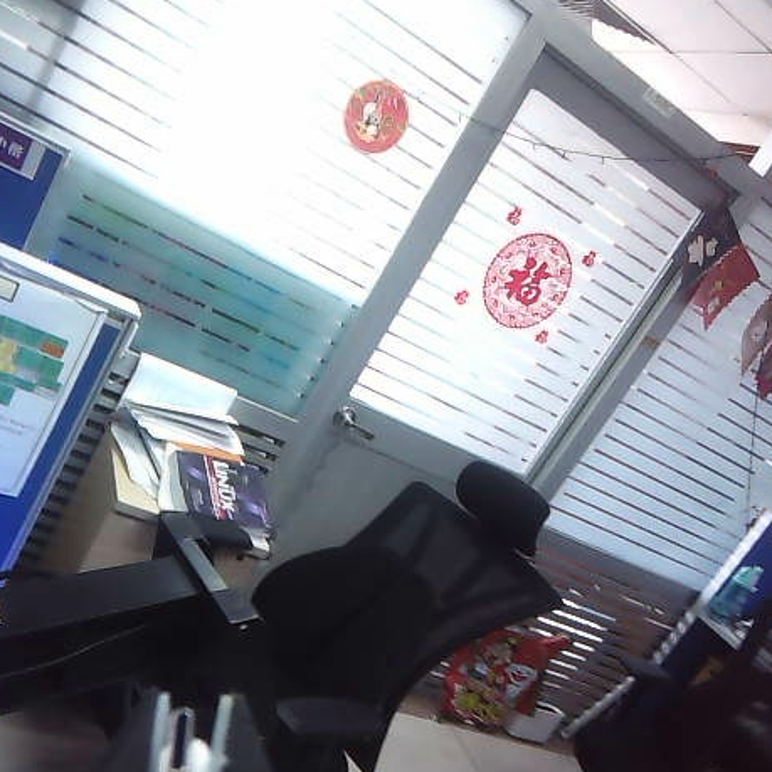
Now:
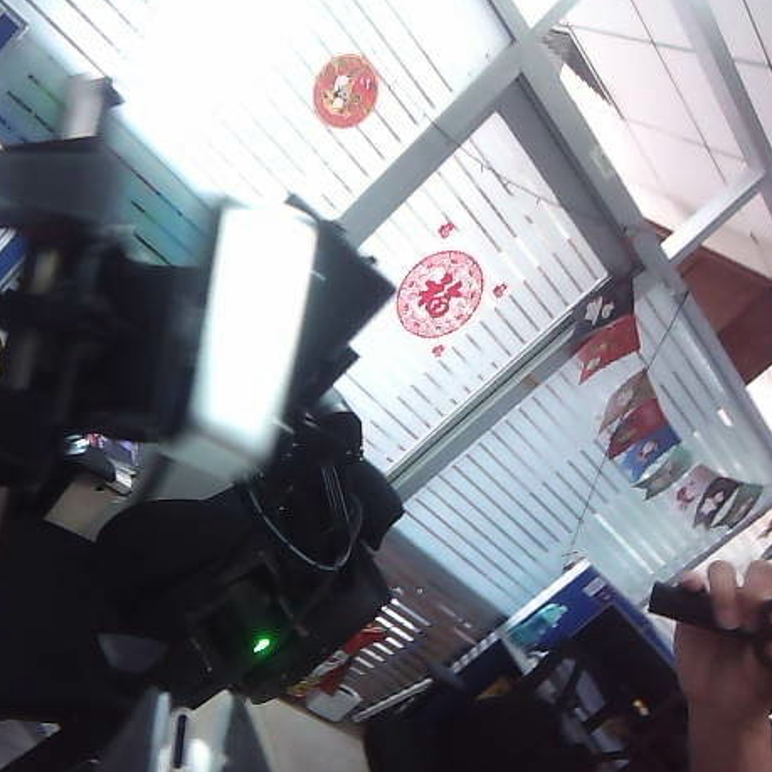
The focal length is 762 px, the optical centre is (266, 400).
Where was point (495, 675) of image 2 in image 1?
[703, 656]
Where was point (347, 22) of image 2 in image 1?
[360, 53]
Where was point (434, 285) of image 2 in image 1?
[519, 273]
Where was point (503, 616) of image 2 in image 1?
[695, 592]
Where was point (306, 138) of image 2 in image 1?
[352, 173]
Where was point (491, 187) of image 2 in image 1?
[550, 161]
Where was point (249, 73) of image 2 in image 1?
[280, 129]
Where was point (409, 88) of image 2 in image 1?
[438, 94]
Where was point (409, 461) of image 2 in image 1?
[544, 456]
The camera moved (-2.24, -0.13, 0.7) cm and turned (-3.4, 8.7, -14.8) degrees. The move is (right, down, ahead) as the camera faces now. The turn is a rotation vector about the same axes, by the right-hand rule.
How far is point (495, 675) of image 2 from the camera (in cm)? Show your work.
Same point in image 1: (703, 656)
Lens distortion: small
Corrected for the turn = (703, 656) rotated by (3.4, -8.7, 14.8) degrees = (489, 672)
Shift in x = 489 - 495 = -6 px, too small to triangulate
Estimated depth ≈ 251.9 cm
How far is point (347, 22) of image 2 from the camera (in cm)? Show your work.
Same point in image 1: (360, 53)
Lens distortion: small
Corrected for the turn = (360, 53) rotated by (3.4, -8.7, 14.8) degrees = (338, 25)
Shift in x = 338 - 347 = -9 px, too small to triangulate
Estimated depth ≈ 167.1 cm
